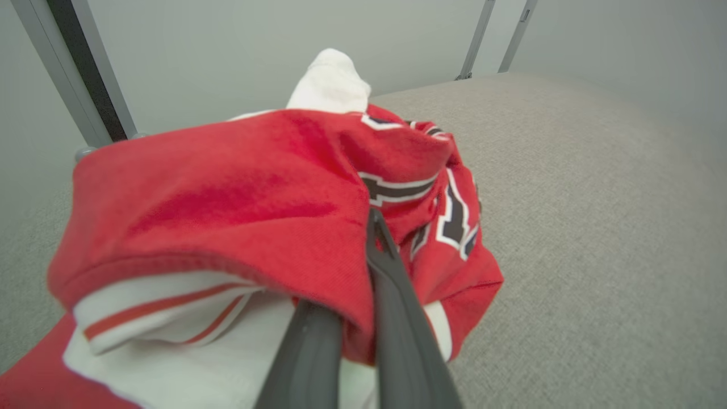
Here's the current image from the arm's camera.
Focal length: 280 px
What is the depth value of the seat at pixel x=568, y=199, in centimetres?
Depth: 26.2 cm.

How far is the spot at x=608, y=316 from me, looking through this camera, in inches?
The camera is 7.0 in from the spot at x=608, y=316.

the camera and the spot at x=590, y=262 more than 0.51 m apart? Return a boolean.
false

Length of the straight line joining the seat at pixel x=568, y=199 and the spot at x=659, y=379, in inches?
I get 6.2 in.

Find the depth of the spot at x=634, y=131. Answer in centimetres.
Roughly 42.1 cm from the viewpoint.

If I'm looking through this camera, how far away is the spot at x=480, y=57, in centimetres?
98.5 cm, roughly.

